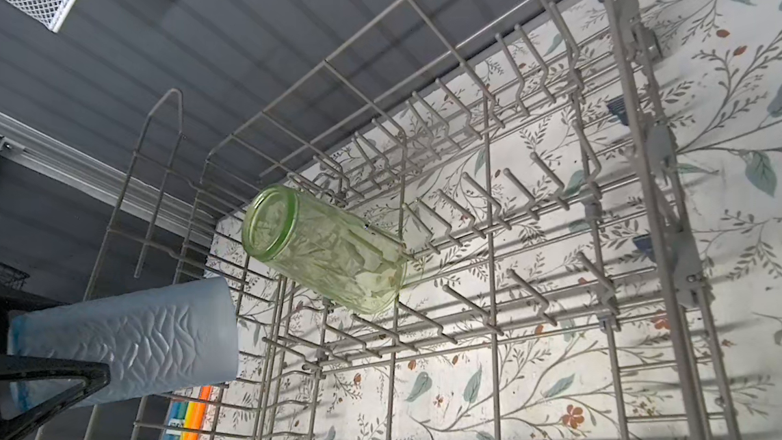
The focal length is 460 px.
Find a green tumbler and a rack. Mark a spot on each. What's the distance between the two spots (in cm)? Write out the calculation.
Green tumbler: at (320, 245), depth ≈ 37.2 cm
Rack: at (557, 265), depth ≈ 39.2 cm
Difference across the image ≈ 19.9 cm
Depth difference = 39.2 − 37.2 = 2.0 cm
Distance = √(difference across the image² + depth difference²) = √(19.9² + 2.0²) = 20.0 cm
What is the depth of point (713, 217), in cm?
32.2
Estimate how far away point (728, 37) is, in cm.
36.1
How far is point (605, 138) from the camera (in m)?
0.403
